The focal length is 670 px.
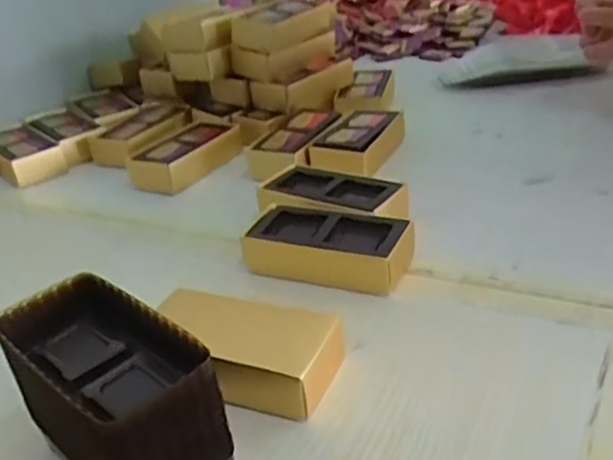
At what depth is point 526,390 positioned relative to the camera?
36.3 cm

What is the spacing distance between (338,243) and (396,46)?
62.0cm

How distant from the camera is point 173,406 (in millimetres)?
279

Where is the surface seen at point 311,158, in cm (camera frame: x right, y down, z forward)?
(0.5, -6.7, 63.0)

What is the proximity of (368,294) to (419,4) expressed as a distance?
2.940 ft

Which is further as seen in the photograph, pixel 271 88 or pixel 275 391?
pixel 271 88

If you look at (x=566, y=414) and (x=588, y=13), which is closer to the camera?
(x=566, y=414)

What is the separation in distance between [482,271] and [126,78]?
0.589 meters

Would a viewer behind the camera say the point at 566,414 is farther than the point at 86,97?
No

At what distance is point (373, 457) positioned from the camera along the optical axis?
338 millimetres

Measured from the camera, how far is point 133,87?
871 millimetres

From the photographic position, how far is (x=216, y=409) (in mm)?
302

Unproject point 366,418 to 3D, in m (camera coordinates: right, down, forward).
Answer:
(0.032, 0.100, 0.359)

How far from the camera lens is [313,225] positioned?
0.501 meters

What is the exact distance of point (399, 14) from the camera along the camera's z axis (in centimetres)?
119.7

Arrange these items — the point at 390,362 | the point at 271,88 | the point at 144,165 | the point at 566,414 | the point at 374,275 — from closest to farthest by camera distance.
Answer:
the point at 566,414
the point at 390,362
the point at 374,275
the point at 144,165
the point at 271,88

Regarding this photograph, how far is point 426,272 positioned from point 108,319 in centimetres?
22.6

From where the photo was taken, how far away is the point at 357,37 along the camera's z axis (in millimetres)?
1056

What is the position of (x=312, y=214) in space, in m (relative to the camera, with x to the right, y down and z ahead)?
(0.005, -0.012, 0.512)

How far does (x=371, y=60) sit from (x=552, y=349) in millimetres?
695

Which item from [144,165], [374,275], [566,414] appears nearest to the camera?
[566,414]

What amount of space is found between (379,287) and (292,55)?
384 mm

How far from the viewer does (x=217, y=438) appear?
1.004ft
